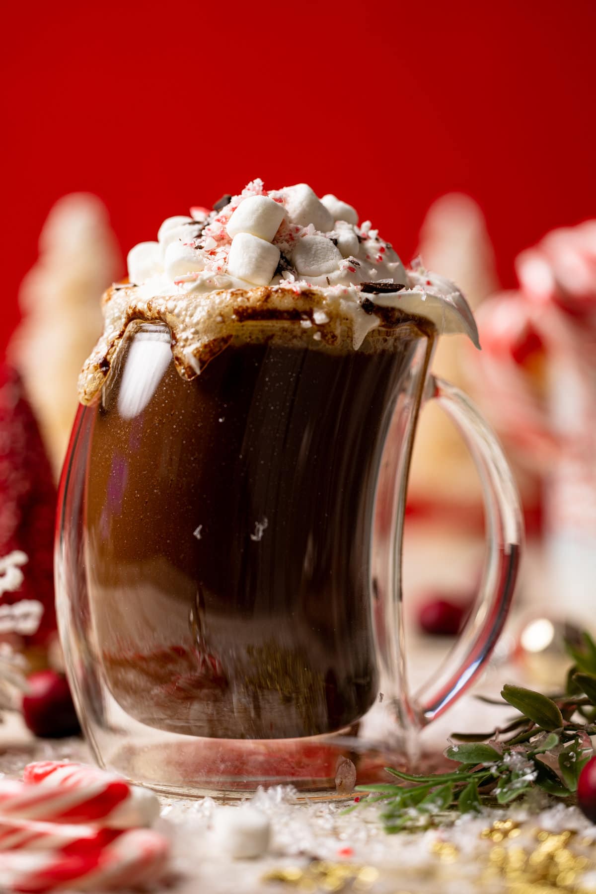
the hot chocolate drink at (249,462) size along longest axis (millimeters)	120
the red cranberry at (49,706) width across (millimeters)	13
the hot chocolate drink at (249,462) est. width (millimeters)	69
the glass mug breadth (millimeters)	103
